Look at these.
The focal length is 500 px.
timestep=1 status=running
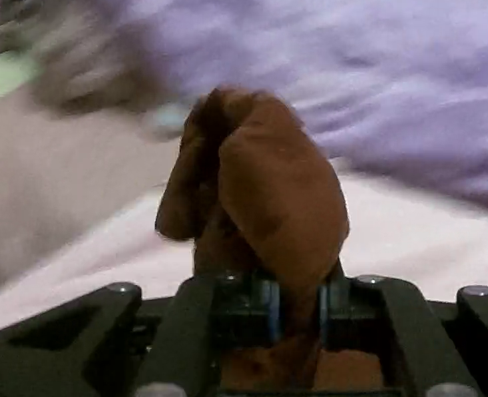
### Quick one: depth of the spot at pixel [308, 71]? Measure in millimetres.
around 525 mm

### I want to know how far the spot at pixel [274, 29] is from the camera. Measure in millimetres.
around 579 mm

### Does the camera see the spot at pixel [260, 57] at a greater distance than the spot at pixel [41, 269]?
yes

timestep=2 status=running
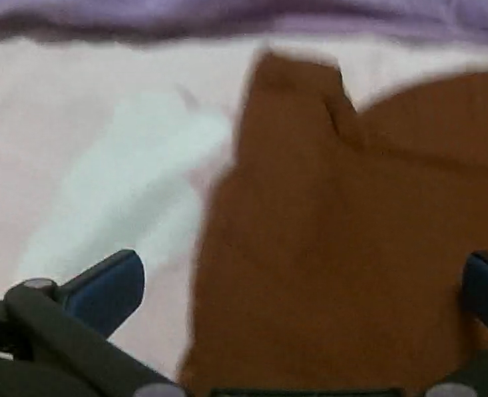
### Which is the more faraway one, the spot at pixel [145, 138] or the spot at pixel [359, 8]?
the spot at pixel [359, 8]

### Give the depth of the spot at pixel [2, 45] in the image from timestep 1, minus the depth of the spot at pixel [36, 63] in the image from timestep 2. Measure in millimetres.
508 mm

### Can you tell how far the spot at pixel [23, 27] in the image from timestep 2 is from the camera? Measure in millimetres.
around 331 mm

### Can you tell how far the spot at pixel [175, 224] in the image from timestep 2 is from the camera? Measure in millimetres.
around 244 mm

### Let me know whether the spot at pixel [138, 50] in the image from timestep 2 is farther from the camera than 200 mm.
yes

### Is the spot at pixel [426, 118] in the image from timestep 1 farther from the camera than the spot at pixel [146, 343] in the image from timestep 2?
yes

